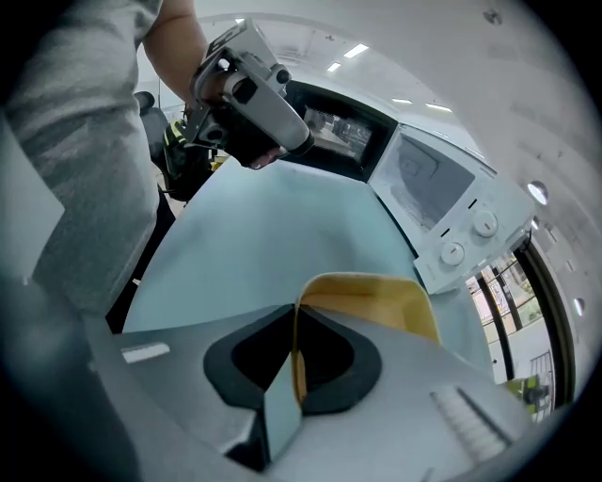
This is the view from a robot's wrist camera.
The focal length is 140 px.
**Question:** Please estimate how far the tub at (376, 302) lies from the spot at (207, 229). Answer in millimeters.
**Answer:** 271 millimeters

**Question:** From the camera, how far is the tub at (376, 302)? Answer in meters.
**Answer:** 0.141 meters

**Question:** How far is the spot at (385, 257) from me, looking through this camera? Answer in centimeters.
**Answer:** 26.9 centimeters

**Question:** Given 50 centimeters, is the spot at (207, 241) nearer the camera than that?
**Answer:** yes

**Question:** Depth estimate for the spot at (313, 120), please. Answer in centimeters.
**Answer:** 35.0 centimeters

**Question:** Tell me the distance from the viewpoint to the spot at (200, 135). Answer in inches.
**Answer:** 4.8 inches

